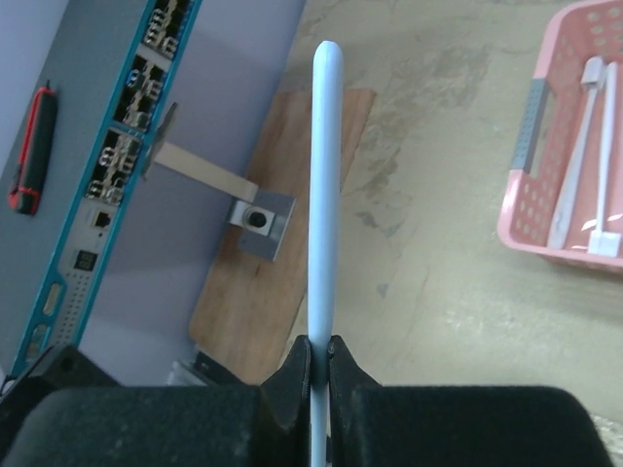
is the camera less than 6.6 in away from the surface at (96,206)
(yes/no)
No
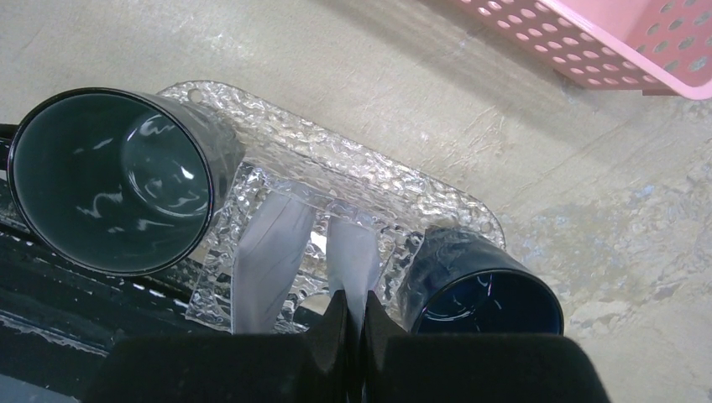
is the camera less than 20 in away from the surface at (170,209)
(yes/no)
Yes
